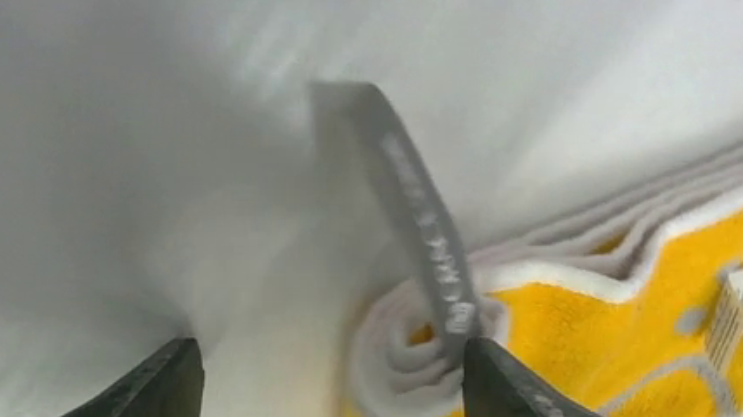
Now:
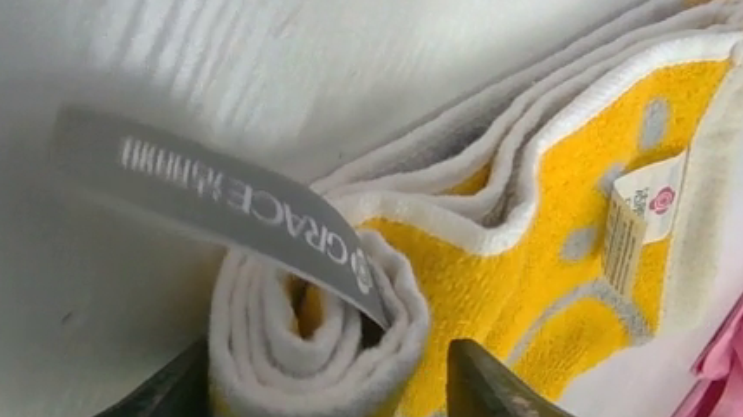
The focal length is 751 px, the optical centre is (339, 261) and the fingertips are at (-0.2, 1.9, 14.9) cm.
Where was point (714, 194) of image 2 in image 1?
out of view
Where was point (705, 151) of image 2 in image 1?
out of view
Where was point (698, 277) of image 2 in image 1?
out of view
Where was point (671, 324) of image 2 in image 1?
out of view
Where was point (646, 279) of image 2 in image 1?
[742, 363]
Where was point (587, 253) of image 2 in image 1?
[695, 330]
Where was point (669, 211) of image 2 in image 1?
out of view
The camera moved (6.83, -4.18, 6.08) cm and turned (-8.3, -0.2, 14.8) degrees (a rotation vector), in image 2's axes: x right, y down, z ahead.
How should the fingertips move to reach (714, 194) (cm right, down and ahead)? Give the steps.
Same point in image 1: out of view, so can't triangulate
Depth: about 24.1 cm
Right of the camera = (x - centre x) * depth / focal length = (714 - 339) * 24.1 / 751 = 12.0 cm
Down from the camera = (y - centre y) * depth / focal length = (194 - 261) * 24.1 / 751 = -2.2 cm
Offset = (right, down, depth) - fingertips = (12.0, -2.2, 24.1) - (-0.2, 1.9, 14.9) = (12.2, -4.1, 9.2) cm
Would closing now pinch that exact spot? no
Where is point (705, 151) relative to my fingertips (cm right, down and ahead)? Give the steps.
Same point in image 1: out of view, so can't triangulate
Depth: about 22.3 cm
Right of the camera = (x - centre x) * depth / focal length = (705 - 339) * 22.3 / 751 = 10.9 cm
Down from the camera = (y - centre y) * depth / focal length = (151 - 261) * 22.3 / 751 = -3.3 cm
Offset = (right, down, depth) - fingertips = (10.9, -3.3, 22.3) - (-0.2, 1.9, 14.9) = (11.1, -5.2, 7.4) cm
Would closing now pinch that exact spot? no
